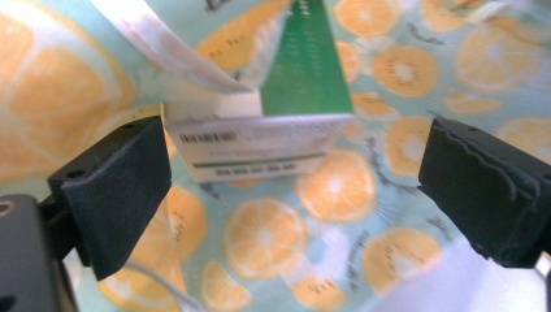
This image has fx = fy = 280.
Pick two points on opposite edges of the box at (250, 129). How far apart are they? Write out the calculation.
Physical size ≈ 9.9 cm
Edges: (193, 178), (337, 58)
Apparent size = sqrt((337 - 193)^2 + (178 - 58)^2) = 187 px
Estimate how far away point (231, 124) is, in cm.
11.1
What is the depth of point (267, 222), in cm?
17.0
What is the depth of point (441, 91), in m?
0.201
